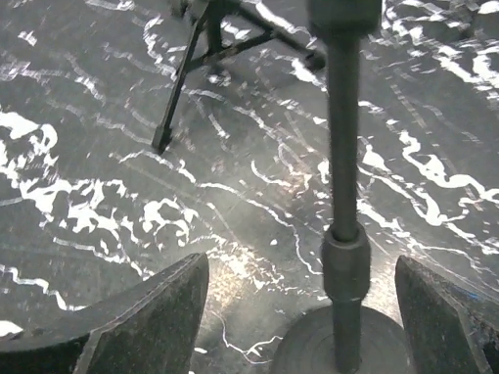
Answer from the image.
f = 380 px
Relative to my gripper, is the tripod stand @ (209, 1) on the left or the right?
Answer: left
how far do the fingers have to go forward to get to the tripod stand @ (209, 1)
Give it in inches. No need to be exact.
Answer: 8
